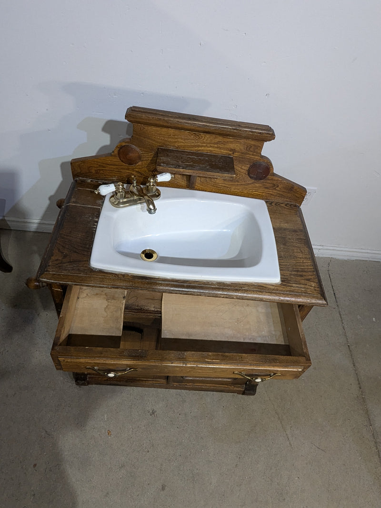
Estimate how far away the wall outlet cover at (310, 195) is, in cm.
141.7
